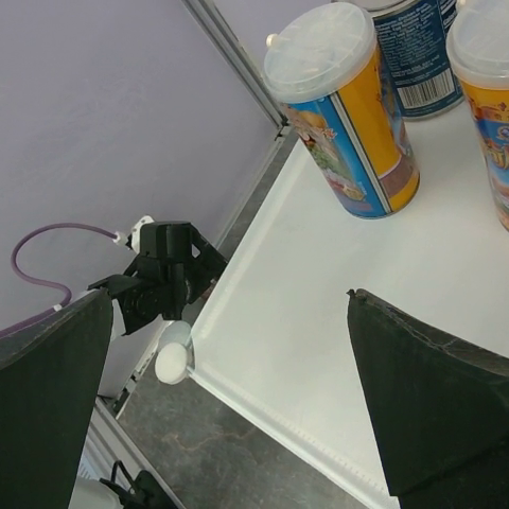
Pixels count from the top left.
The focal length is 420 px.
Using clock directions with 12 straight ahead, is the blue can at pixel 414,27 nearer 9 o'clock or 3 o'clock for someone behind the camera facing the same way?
3 o'clock

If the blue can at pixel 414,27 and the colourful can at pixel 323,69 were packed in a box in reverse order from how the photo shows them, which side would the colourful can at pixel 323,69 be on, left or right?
Right

